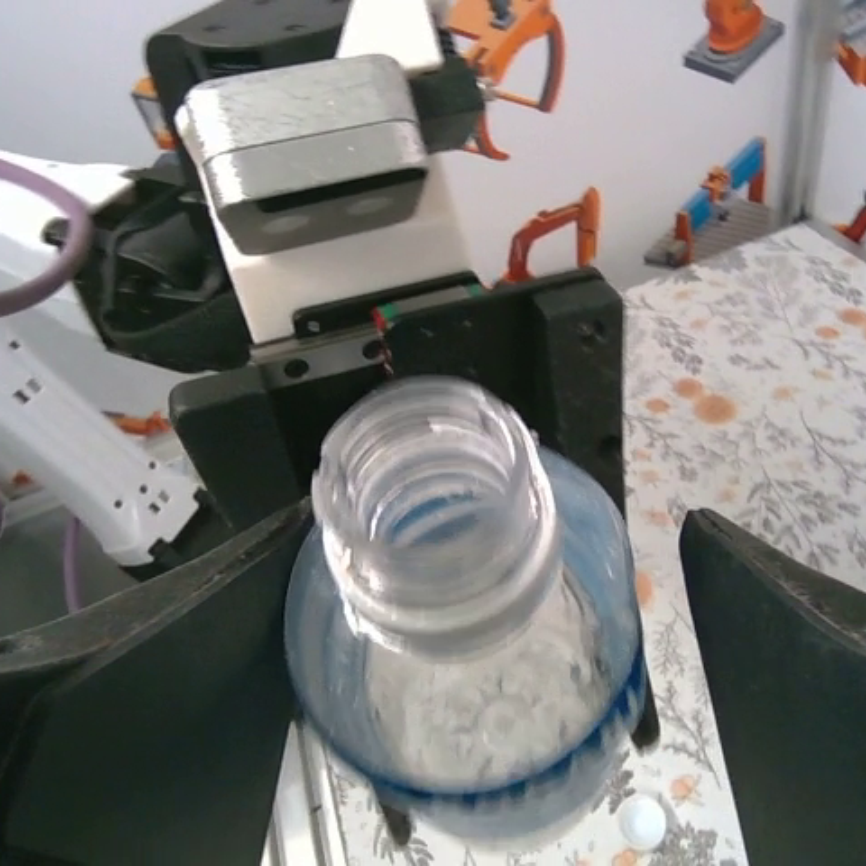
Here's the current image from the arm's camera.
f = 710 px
1. When pixel columns are numbered from the left, which object has the smaller column index, the small white cap seen at [641, 816] or the blue-labelled bottle seen at [464, 650]?
the blue-labelled bottle
2. To tow the blue-labelled bottle seen at [464, 650] over to the small white cap seen at [641, 816], which way should the robot drag it, left or right?
right
3. If pixels are streamed from the bottom row upward, does the blue-labelled bottle seen at [464, 650] arrive before the small white cap seen at [641, 816]?
no
4. If y counts upward from the bottom of the image, does max(y of the blue-labelled bottle seen at [464, 650], y of the small white cap seen at [641, 816]) equal the y of the blue-labelled bottle seen at [464, 650]?
yes
